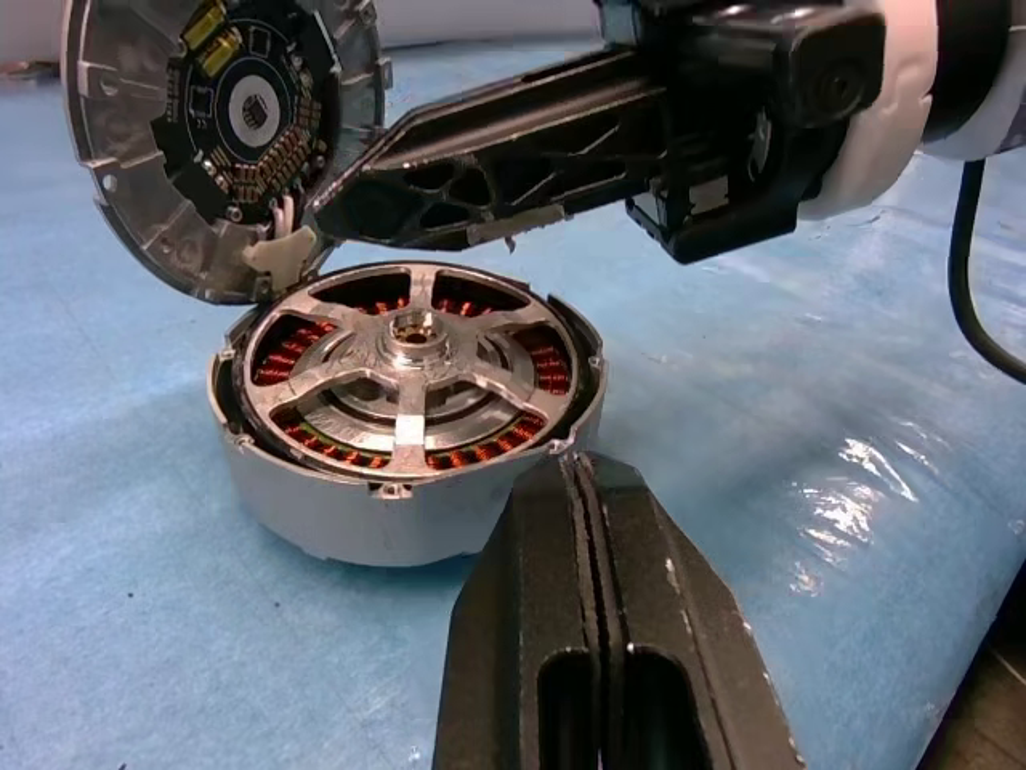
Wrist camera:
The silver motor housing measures 8.8 centimetres across.
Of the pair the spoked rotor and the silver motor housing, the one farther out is the spoked rotor.
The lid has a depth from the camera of 13.8 centimetres.
